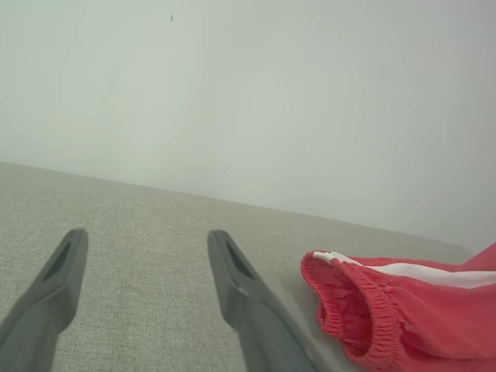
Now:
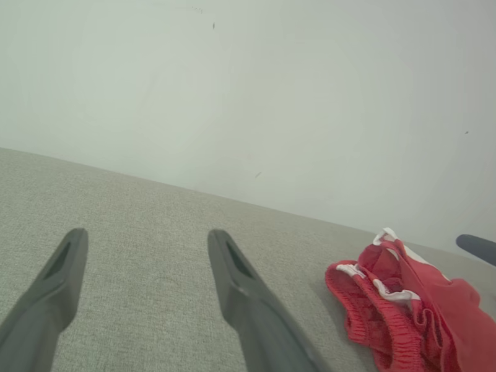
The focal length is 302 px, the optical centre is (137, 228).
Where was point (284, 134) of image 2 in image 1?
[248, 127]
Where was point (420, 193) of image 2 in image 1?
[382, 178]
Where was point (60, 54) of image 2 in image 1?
[12, 52]
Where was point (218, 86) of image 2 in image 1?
[179, 81]
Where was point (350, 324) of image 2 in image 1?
[321, 320]
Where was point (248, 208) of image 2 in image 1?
[215, 205]
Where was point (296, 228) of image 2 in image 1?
[264, 221]
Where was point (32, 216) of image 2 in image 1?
out of view
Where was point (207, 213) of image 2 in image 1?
[173, 212]
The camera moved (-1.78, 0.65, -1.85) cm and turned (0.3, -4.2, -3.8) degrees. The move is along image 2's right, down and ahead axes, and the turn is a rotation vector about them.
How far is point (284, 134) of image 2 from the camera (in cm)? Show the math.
Match in image 1: (248, 127)
Lens distortion: small
Corrected for the turn = (248, 127) rotated by (-0.3, 4.2, 3.8) degrees = (280, 134)
Disparity in x = 280 - 284 = -4 px, too small to triangulate
Depth ≈ 61.8 cm
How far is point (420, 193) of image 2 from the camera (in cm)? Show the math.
Match in image 1: (382, 178)
Lens distortion: too large to triangulate
Depth ≈ 65.7 cm
